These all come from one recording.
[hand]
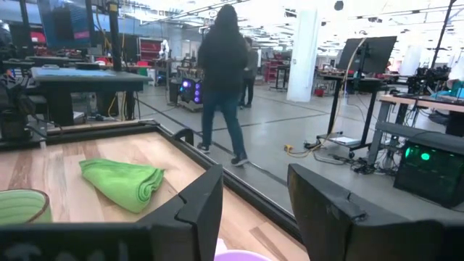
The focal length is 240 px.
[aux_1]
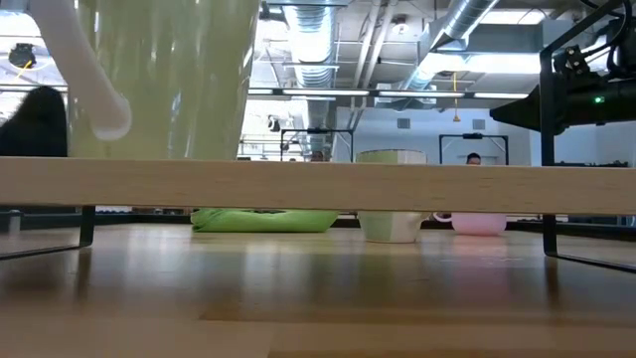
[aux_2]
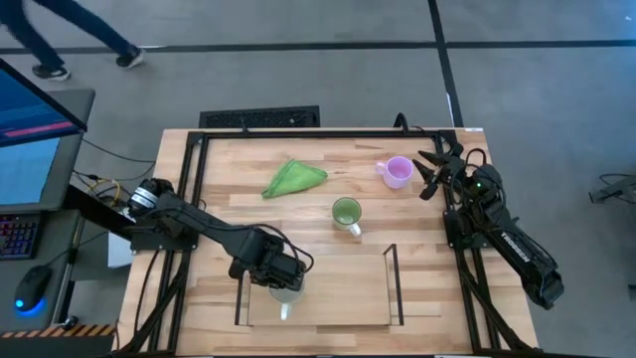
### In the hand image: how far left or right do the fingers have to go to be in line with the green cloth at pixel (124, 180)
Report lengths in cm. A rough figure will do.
left 21 cm

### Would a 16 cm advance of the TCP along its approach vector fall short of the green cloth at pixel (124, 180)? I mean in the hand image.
yep

